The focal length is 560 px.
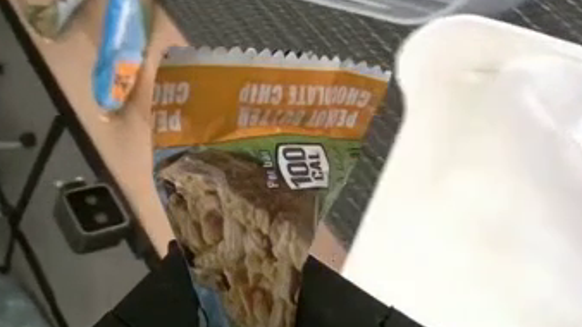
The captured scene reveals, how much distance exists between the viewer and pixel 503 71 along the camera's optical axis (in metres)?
0.268

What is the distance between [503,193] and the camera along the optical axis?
27.3 cm

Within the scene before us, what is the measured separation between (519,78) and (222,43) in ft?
0.612

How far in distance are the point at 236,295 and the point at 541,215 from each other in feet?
0.703

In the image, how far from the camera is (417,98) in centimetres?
22.6

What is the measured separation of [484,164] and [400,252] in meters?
0.060

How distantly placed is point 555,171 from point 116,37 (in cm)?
29.1

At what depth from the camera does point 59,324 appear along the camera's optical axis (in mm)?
2260

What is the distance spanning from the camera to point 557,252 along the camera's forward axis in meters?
0.264

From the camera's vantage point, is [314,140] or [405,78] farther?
[405,78]

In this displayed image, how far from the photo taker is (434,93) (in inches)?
8.77

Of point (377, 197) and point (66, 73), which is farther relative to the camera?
point (66, 73)

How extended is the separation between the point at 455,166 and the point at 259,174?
0.209 m

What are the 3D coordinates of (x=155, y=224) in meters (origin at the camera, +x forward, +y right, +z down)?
(0.428, -0.106, 0.048)

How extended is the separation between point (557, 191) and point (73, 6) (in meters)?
0.371

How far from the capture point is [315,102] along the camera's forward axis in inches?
3.80

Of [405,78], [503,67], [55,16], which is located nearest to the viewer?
[405,78]

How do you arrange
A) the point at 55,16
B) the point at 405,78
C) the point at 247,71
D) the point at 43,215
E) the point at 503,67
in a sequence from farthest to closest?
the point at 43,215
the point at 55,16
the point at 503,67
the point at 405,78
the point at 247,71

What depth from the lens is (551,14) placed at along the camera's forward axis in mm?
257

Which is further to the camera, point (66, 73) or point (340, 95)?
point (66, 73)

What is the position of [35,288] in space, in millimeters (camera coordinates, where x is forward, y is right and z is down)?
(2351, -1142, 560)

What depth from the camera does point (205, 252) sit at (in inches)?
3.35

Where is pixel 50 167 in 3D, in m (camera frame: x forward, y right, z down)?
(2.127, -0.961, 0.016)
